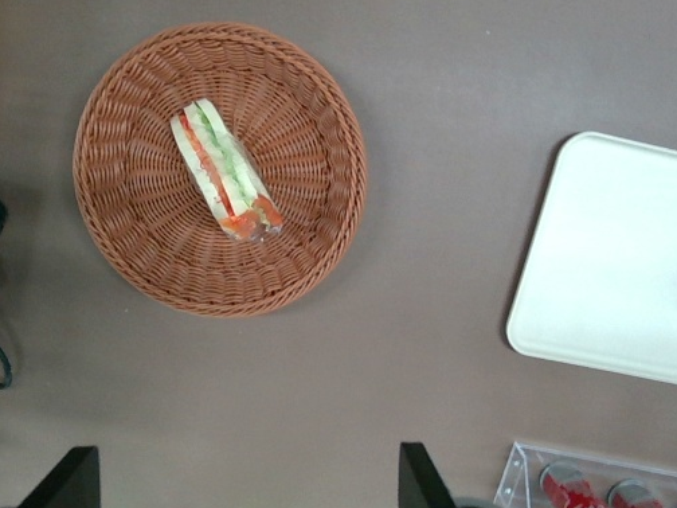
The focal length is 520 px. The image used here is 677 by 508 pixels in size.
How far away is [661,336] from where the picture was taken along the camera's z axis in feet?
2.10

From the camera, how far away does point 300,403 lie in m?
0.64

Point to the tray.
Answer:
(629, 278)

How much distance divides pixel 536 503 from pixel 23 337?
2.224 ft

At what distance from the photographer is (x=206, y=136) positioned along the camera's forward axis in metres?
0.49

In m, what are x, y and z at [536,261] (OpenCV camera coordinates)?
(0.228, 0.008, 0.608)

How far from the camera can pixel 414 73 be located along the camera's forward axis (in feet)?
1.81

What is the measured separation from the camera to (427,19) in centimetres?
54.1

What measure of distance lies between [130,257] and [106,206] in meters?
0.06

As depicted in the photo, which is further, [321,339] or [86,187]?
[321,339]

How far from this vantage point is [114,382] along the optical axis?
2.049ft

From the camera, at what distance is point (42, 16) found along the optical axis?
0.52 metres

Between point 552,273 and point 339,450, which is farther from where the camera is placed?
point 339,450

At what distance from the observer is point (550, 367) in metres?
0.65

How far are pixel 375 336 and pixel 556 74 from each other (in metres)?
0.35

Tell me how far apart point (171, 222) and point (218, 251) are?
6.0cm

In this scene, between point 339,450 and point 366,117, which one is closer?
point 366,117

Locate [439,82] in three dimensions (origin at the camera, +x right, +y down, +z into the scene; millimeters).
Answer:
(108, -184, 557)

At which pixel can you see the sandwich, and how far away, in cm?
(222, 171), 46.6 cm

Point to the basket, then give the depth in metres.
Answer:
[133,230], 0.554 metres
